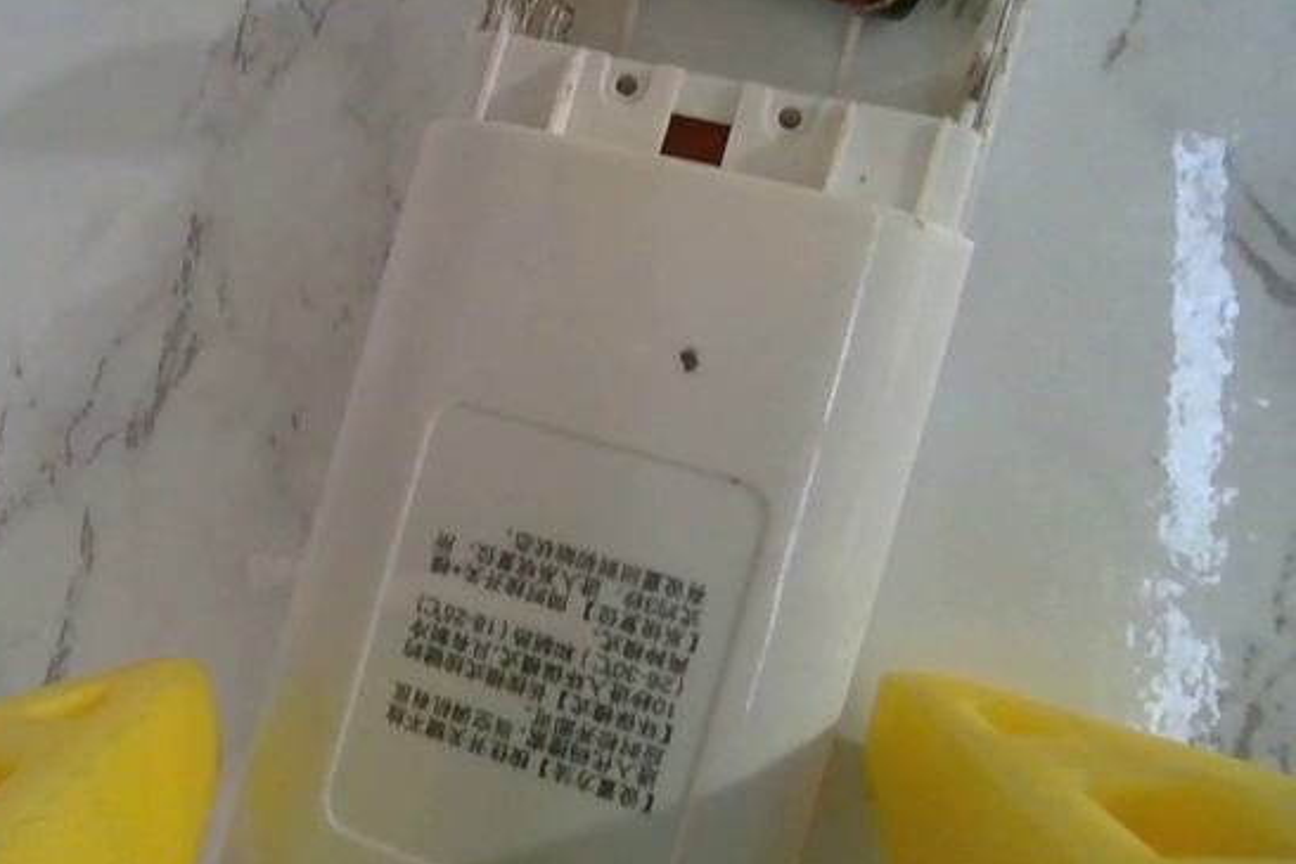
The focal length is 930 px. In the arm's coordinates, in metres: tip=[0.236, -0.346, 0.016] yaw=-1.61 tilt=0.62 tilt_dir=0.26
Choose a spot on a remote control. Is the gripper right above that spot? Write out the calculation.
Remote control: at (610, 576)
Spot straight below the gripper: (544, 715)
Offset right in the picture ~ 0.008 m
Offset up in the picture ~ 0.016 m
Picture right, in the arm's axes = (cos(yaw), sin(yaw)) = (cos(-1.61), sin(-1.61)) = (-0.039, -0.999)
Picture up, in the arm's axes = (-sin(yaw), cos(yaw)) = (0.999, -0.039)
Move = offset right * picture right + offset up * picture up = 0.008 * (-0.039, -0.999) + 0.016 * (0.999, -0.039) = (0.016, -0.009) m
Goal = tip + move = (0.236, -0.346) + (0.016, -0.009) = (0.252, -0.355) m
Distance to move = sqrt(0.016**2 + (-0.009)**2) = 0.018 m
Lined up (within 0.02 m)? 0.018 < 0.02, so yes
